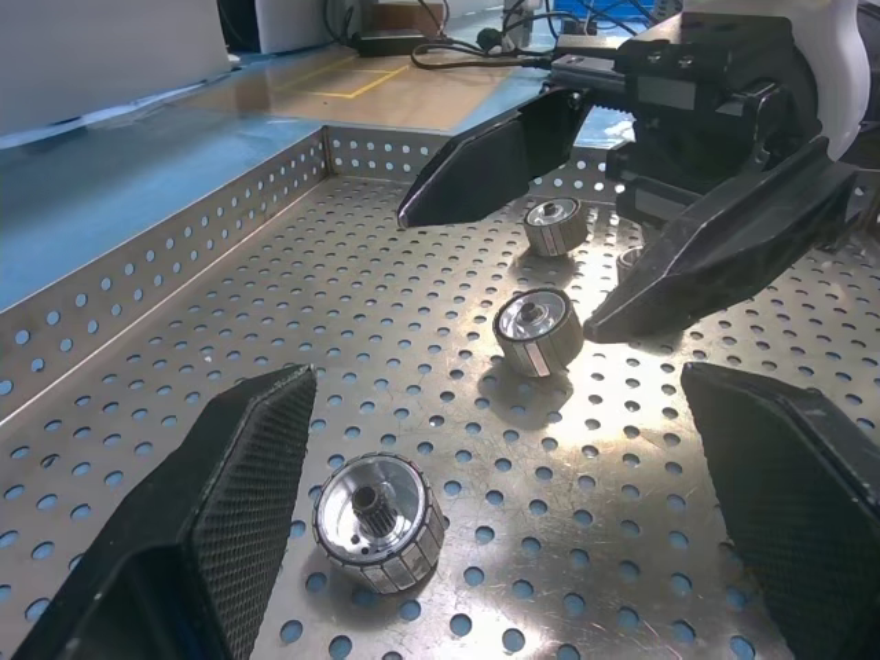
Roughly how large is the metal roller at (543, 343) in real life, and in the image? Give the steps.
Real size ~ 3.7 cm
Edge pixels: (523, 295), (555, 372)
Size in pixels = sqrt((555 - 523)**2 + (372 - 295)**2) = 83 px
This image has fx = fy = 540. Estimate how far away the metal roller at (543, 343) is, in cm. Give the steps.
Distance = focal length * real size / size in pixels = 540 * 3.7 / 83 = 24.1 cm
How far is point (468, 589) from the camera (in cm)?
15.8
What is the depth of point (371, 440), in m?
0.205
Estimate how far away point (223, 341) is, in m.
0.257
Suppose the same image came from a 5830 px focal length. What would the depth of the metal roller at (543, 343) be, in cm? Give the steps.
Distance = focal length * real size / size in pixels = 5830 * 3.7 / 83 = 259.9 cm
